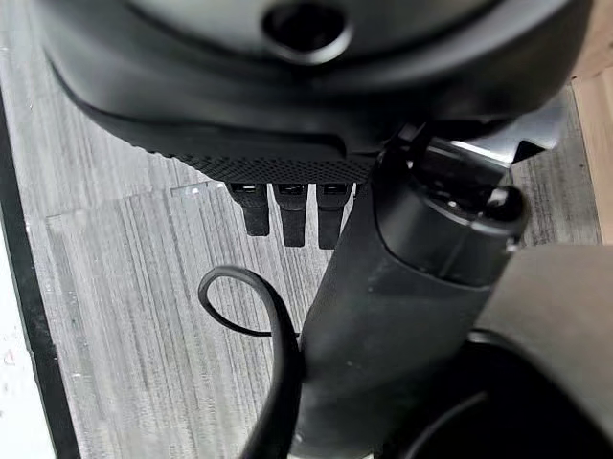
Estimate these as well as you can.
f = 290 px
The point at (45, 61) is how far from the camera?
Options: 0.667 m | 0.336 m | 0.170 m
0.667 m
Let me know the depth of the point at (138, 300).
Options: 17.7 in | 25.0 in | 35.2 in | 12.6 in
25.0 in
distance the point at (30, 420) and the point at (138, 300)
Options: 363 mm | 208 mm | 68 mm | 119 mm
363 mm
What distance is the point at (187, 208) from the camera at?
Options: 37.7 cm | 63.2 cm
63.2 cm
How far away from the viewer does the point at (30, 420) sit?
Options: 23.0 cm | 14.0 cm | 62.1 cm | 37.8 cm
62.1 cm
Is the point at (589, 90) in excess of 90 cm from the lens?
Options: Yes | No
No
